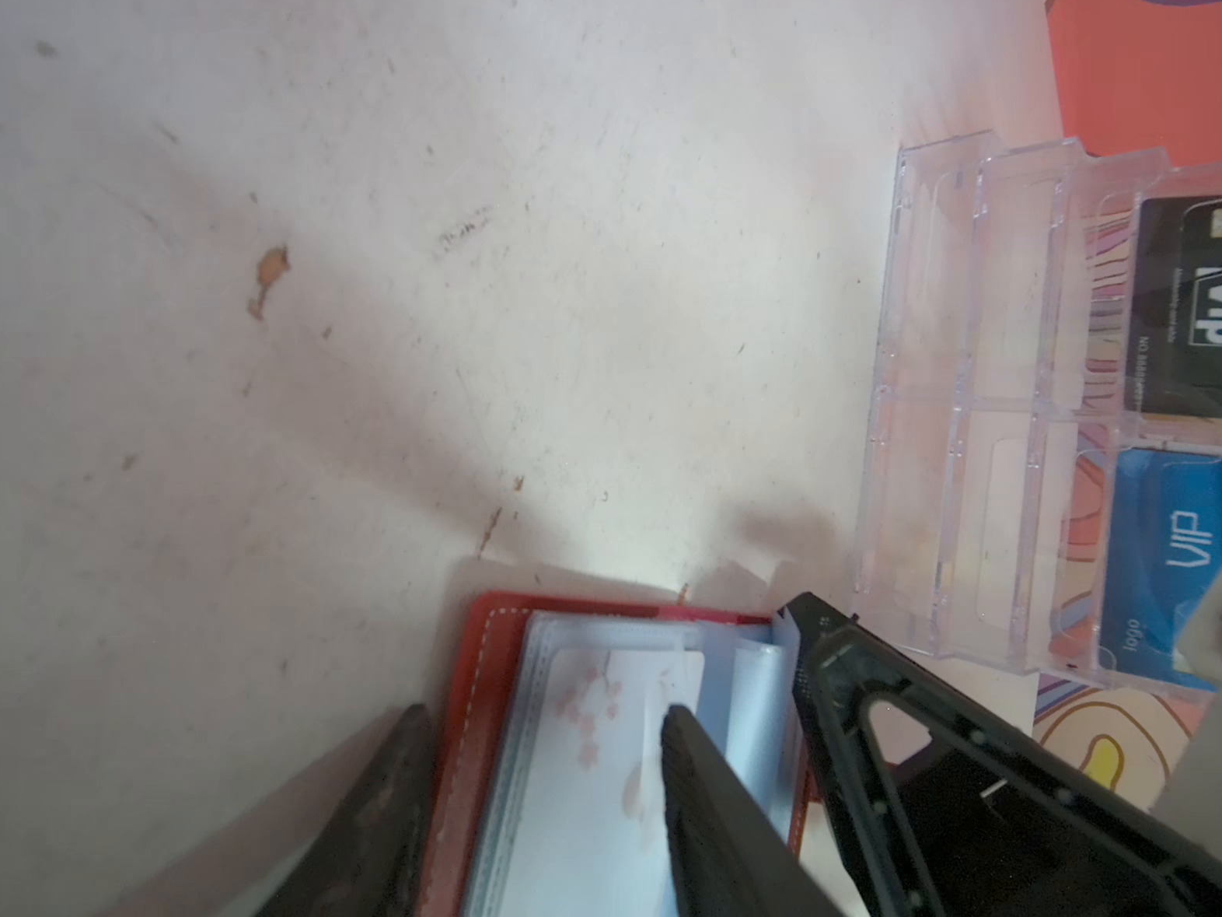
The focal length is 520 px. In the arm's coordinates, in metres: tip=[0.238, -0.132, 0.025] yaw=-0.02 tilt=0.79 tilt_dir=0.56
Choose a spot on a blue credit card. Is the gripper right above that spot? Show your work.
Blue credit card: at (1167, 491)
Where the gripper would land: (525, 729)
Error right in the picture ~ 0.267 m
Error up in the picture ~ 0.023 m
Picture right, in the arm's axes = (cos(yaw), sin(yaw)) = (cos(-0.02), sin(-0.02)) = (1.000, -0.020)
Picture up, in the arm's axes = (-sin(yaw), cos(yaw)) = (0.020, 1.000)
Move = error right * picture right + error up * picture up = 0.267 * (1.000, -0.020) + 0.023 * (0.020, 1.000) = (0.267, 0.018) m
Goal = tip + move = (0.238, -0.132) + (0.267, 0.018) = (0.505, -0.114) m
Length of the move = sqrt(0.267**2 + 0.018**2) = 0.268 m
Lined up (within 0.02 m)? 0.268 >= 0.02, so no
